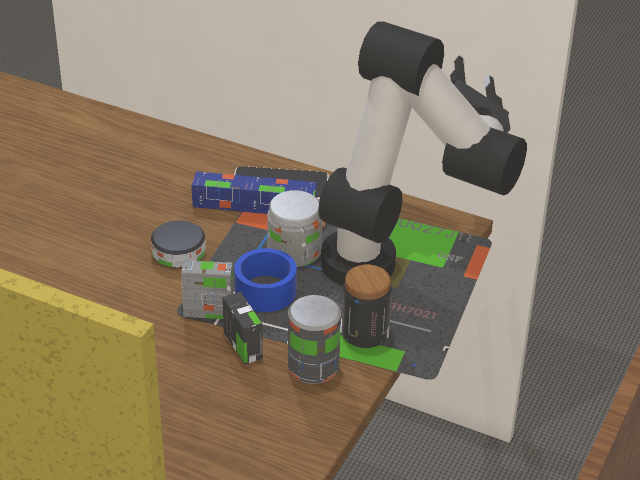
In camera coordinates, the can at (314, 339) has a depth of 1.92m.
For pixel (427, 79) versus pixel (446, 450), closer to the camera is pixel (427, 79).
Along the camera's viewing axis, the box at (242, 328) is 1.96m out.
Pixel (569, 90) has a depth from the camera of 4.09m.
In camera coordinates, pixel (247, 194) has a depth of 2.26m.
From where the picture was taken, pixel (436, 46) is about 2.02m away.
